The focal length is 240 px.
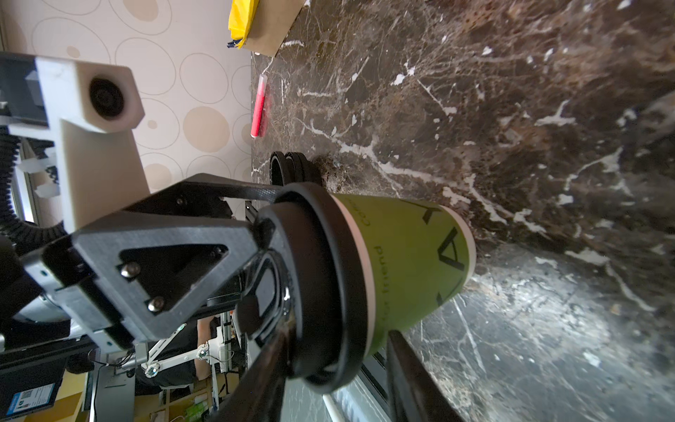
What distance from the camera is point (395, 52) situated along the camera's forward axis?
0.638ft

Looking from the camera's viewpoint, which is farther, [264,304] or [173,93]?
[173,93]

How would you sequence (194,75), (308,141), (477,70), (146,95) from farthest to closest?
(194,75) → (146,95) → (308,141) → (477,70)

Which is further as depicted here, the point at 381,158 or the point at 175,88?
the point at 175,88

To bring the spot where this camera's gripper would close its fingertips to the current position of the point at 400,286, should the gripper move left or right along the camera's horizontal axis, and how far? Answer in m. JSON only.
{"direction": "right", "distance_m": 0.026}

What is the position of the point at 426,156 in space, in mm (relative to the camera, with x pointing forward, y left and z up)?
(175, -67, 37)

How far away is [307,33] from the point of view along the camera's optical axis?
0.321 metres

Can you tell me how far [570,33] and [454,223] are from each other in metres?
0.097

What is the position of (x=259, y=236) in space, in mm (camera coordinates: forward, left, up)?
(119, 39, -13)

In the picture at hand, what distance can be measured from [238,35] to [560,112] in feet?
1.448

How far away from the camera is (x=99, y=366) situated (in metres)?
0.699

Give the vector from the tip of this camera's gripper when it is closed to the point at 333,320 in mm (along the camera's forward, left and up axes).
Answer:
(-10, 2, 13)

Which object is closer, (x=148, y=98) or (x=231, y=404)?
(x=231, y=404)

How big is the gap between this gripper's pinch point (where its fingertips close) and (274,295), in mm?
32

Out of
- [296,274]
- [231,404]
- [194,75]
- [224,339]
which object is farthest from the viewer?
[224,339]

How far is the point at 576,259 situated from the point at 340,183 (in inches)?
7.90

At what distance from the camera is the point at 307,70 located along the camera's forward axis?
0.327 metres

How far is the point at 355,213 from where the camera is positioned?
99mm

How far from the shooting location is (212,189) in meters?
0.168

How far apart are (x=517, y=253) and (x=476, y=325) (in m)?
0.052

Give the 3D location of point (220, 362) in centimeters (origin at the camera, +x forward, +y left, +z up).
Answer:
(117.7, 57.7, -71.0)

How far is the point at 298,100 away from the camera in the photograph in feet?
1.162

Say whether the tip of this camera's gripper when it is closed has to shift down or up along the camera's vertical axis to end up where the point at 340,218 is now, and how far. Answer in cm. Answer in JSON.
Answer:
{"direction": "up", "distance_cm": 4.8}

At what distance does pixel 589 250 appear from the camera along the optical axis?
0.107m

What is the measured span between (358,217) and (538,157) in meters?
0.101

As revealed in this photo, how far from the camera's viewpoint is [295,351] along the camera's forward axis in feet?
0.280

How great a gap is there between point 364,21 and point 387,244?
0.719ft
